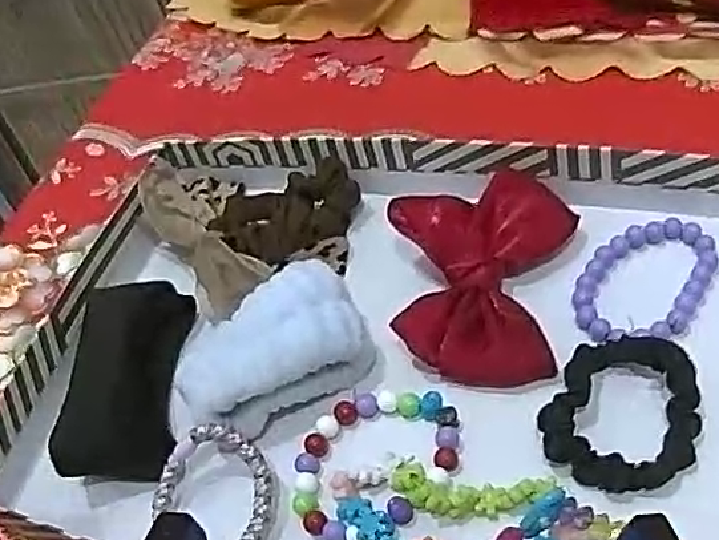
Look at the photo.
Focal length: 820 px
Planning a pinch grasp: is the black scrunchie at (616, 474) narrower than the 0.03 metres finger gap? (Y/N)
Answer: N
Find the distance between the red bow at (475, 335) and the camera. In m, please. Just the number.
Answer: 0.336
